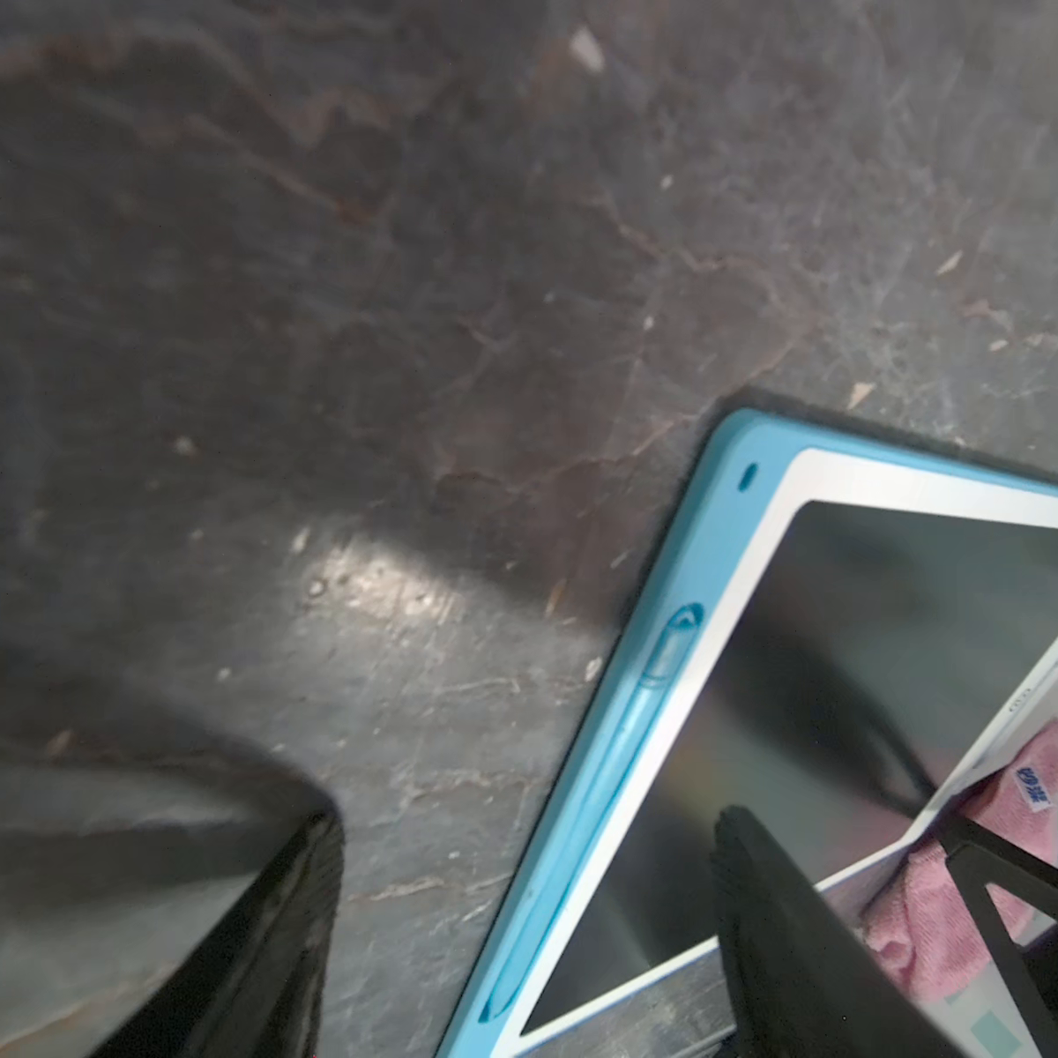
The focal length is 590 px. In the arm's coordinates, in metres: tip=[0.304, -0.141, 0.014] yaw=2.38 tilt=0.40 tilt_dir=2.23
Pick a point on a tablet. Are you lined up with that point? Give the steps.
Tablet: pixel (859, 686)
Where the gripper would land: (496, 801)
Error right in the image ≈ 0.094 m
Error up in the image ≈ -0.014 m, after correcting for the viewing angle (in raw pixels, the point is above the landing spot)
Image right, in the arm's axes = (cos(yaw), sin(yaw)) = (cos(2.38), sin(2.38)) = (-0.724, 0.690)
Image up, in the arm's axes = (-sin(yaw), cos(yaw)) = (-0.690, -0.724)
Move = error right × image right + error up × image up = 0.094 × (-0.724, 0.690) + (-0.014) × (-0.690, -0.724) = (-0.058, 0.075) m
Goal = tip + move = (0.304, -0.141) + (-0.058, 0.075) = (0.246, -0.066) m
Length of the move = √((-0.058)² + 0.075²) = 0.095 m
Lined up (within 0.02 m)? 0.095 ≥ 0.02, so no
